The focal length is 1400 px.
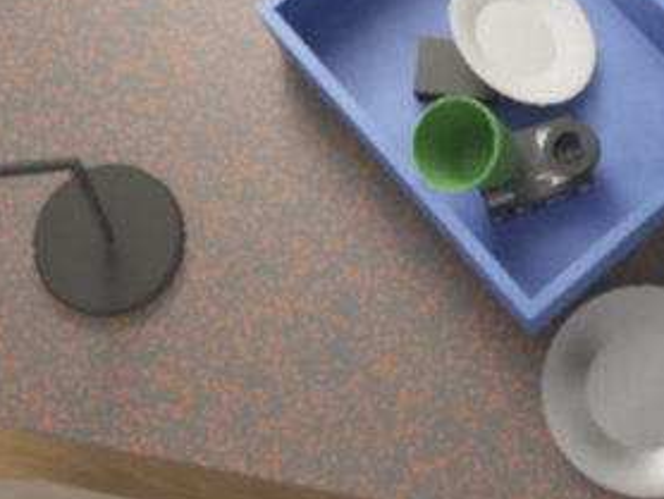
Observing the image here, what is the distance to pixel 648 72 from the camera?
1.39 meters

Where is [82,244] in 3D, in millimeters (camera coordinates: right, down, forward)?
(-252, -6, 1435)

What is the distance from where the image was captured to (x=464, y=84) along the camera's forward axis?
1.38 metres

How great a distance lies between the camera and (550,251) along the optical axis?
54.01 inches

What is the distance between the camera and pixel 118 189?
4.722ft

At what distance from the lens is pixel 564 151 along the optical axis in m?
1.34

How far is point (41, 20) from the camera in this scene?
4.944 feet

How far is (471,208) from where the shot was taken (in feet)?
4.57

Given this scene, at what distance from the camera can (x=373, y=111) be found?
1426mm

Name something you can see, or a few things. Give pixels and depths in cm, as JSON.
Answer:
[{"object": "plate", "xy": [521, 32], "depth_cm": 138.7}, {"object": "block", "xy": [447, 75], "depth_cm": 137.9}]
